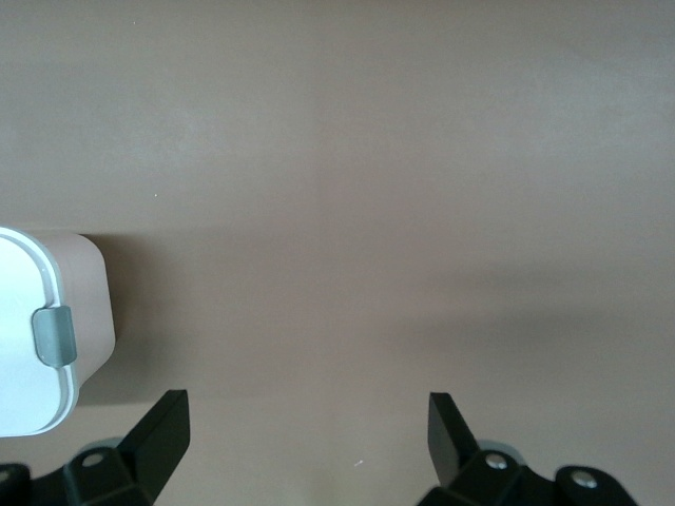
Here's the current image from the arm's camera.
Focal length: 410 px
sideways offset the lid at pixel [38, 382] vs gripper
I need it in centimeters.
Answer:
Left: 30.4 centimeters
After going 20 centimeters forward, am I still short of the lid?
Answer:
Yep
